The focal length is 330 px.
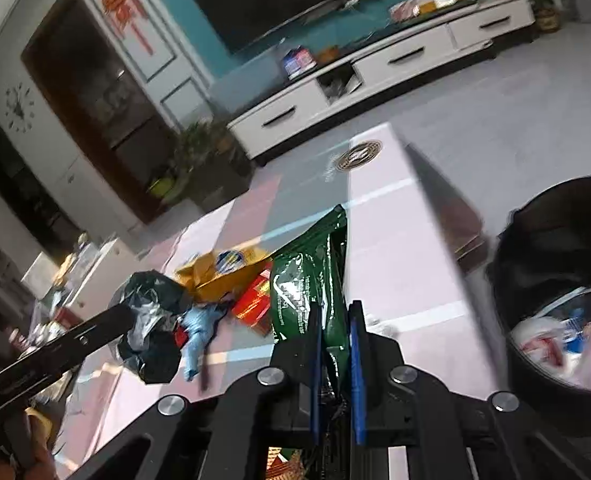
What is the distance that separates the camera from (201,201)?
2.064m

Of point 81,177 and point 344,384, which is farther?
point 81,177

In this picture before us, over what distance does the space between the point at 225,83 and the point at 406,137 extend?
1181mm

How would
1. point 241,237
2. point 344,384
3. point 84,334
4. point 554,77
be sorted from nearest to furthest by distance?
point 344,384, point 84,334, point 241,237, point 554,77

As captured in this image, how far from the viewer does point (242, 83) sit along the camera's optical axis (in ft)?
6.139

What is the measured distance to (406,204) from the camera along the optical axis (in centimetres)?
38.1

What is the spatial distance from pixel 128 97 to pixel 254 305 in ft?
11.030

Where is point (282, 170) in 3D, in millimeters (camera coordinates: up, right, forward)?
(410, -83, 1922)

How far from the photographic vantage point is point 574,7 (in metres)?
1.242

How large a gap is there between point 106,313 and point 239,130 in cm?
195.1

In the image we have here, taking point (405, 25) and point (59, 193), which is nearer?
point (405, 25)

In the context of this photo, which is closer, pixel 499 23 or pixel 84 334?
pixel 84 334

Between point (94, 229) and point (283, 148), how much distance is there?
7.795 feet

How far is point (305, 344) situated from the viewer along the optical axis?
9.6 cm

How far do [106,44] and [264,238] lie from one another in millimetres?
2459

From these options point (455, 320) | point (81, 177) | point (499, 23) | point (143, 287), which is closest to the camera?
point (143, 287)

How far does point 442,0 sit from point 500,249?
205.0 centimetres

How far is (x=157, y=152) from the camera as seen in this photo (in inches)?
141.93

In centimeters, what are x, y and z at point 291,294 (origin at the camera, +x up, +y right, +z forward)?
(-2.2, -0.2, 13.4)

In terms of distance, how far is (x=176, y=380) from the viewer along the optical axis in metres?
0.391

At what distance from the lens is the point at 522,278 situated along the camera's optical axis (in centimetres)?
26.5

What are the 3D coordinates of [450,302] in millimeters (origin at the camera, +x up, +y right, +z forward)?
(-54, 130, 255)

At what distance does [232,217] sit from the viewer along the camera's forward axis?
0.650 meters
